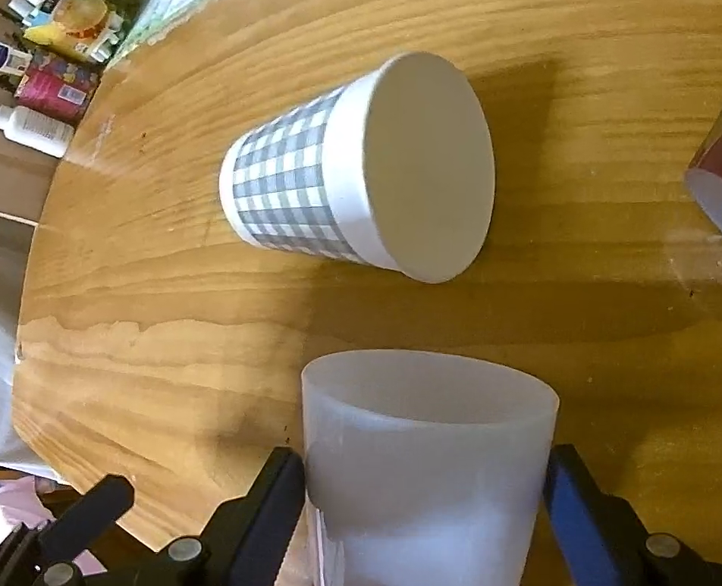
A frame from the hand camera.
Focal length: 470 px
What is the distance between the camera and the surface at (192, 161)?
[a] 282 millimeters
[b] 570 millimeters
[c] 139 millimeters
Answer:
[a]
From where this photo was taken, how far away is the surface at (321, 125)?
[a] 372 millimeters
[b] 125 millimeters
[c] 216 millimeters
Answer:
[b]
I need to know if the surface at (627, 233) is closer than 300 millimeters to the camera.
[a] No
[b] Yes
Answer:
[b]
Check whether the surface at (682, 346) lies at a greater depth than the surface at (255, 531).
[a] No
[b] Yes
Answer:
[b]
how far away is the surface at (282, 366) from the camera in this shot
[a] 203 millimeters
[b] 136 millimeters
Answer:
[a]
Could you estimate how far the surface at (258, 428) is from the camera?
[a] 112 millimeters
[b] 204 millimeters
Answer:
[b]
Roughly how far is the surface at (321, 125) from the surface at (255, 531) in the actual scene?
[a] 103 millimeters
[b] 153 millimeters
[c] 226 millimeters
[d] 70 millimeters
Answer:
[a]
